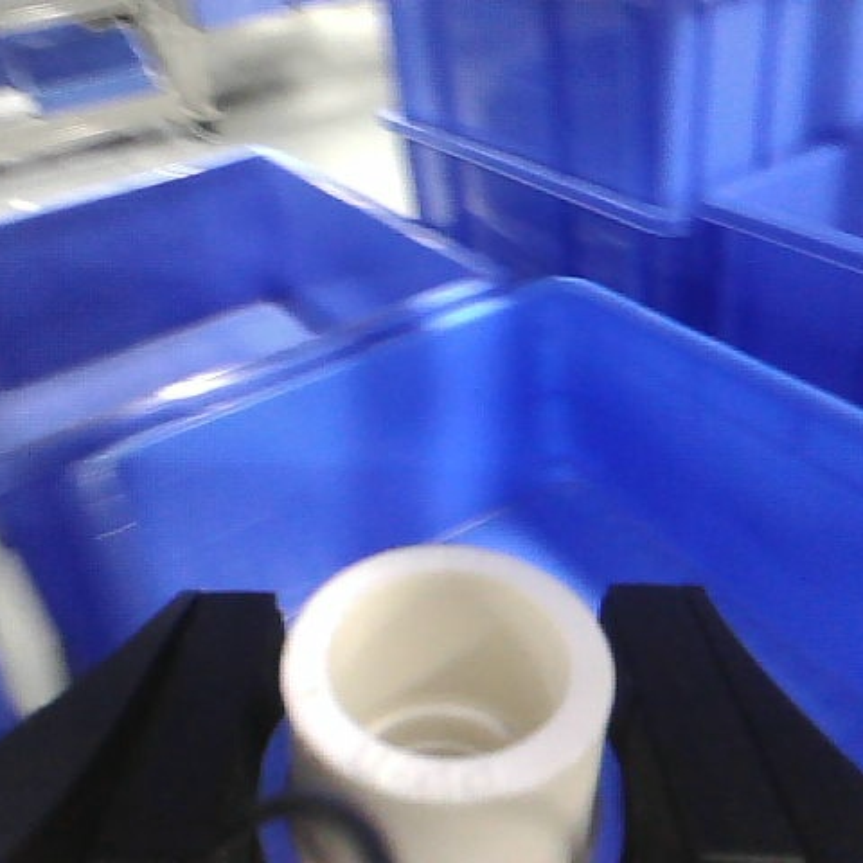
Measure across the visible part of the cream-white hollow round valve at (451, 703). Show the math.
Actual size ≈ 3.6 cm
Edge pixels: (284, 703), (612, 703)
Size in the image = 612 - 284 = 328 px
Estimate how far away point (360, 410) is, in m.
0.526
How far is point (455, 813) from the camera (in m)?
0.088
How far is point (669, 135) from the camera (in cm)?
63.7
